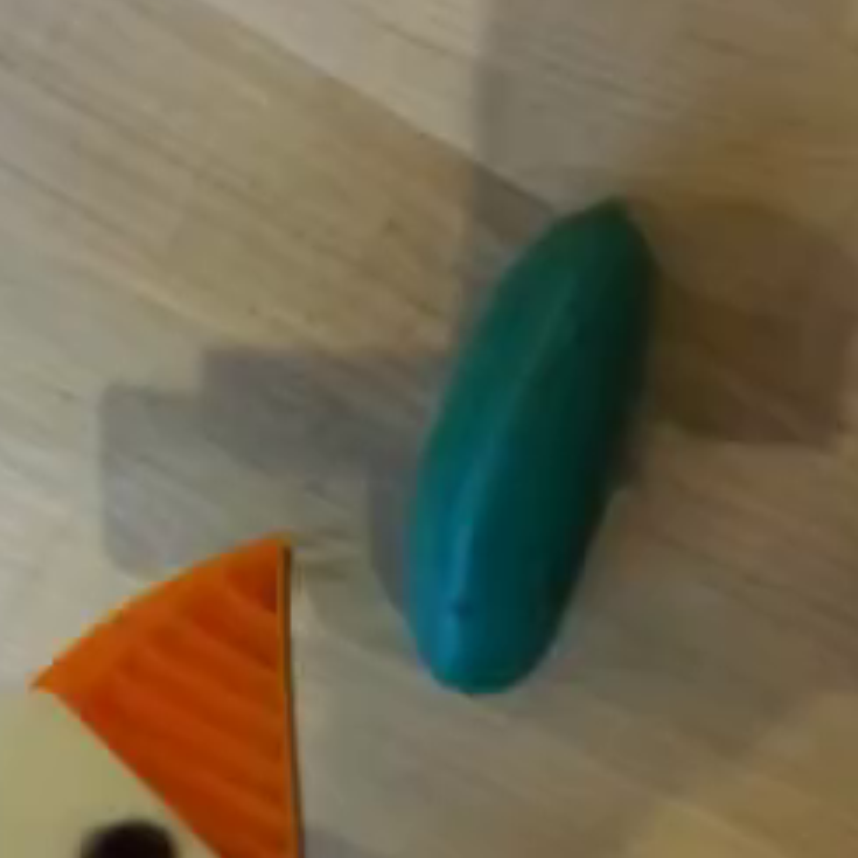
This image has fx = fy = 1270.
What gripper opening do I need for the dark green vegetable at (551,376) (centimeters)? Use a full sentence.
The true width of the dark green vegetable at (551,376) is 3.1 cm.

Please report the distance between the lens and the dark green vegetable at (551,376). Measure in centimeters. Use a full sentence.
Relative to the camera, the dark green vegetable at (551,376) sits at a depth of 20.7 cm.

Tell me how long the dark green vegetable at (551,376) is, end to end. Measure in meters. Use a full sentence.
In real life, the dark green vegetable at (551,376) is about 0.090 m long.

